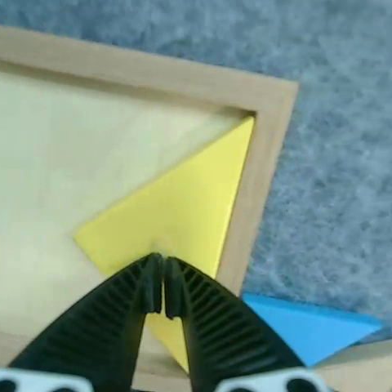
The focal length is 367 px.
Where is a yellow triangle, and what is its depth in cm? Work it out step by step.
Position in the image: (185, 197)
Edge pixels: (161, 176), (218, 263)
Span in the image = √((218 - 161)² + (263 - 176)²) = 104 px
Actual span ≈ 3.5 cm
Distance = focal length × actual span / span in the image = 367 × 3.5 / 104 = 12.4 cm
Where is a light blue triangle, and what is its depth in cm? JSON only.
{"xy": [307, 325], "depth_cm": 12.8}
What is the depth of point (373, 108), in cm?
11.4
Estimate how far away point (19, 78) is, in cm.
11.4
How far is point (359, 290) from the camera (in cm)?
13.2
